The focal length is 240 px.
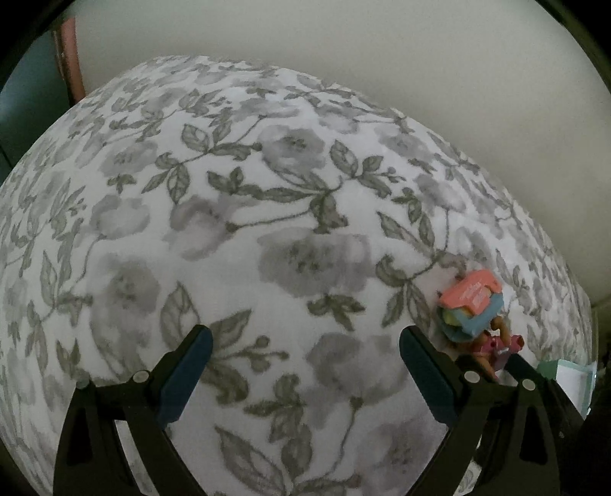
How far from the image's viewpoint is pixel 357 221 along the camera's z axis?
0.17m

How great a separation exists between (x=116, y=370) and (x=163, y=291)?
0.07 meters

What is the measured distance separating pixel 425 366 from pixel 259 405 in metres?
0.09

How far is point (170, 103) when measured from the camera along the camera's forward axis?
0.22 metres

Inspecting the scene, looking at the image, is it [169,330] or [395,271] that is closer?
[169,330]

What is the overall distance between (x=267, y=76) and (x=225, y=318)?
0.34 m

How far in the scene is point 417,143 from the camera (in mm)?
247

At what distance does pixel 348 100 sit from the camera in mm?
264

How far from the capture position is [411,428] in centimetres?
11.7

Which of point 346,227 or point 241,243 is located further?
point 346,227

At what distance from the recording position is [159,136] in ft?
0.61

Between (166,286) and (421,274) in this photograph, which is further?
(421,274)

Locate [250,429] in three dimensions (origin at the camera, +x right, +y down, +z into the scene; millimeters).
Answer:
(-31, 94, 105)

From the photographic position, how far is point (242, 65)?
286mm

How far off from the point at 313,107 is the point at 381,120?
0.294ft

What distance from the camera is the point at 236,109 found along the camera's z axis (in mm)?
219

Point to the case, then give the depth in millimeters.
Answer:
(472, 305), 135 millimeters

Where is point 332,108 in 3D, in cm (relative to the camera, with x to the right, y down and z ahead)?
(3.5, -19.3, 24.7)
